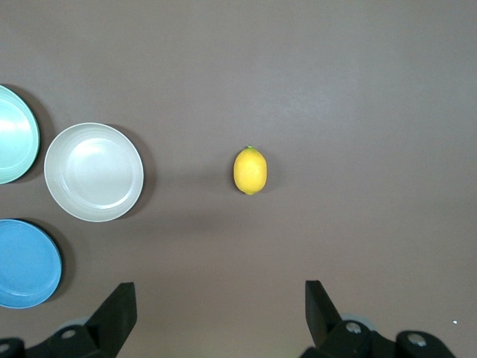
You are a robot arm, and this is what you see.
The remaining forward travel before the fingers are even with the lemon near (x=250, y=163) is 14.5 inches.
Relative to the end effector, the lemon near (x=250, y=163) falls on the right.
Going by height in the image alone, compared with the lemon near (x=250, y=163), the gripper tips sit lower.
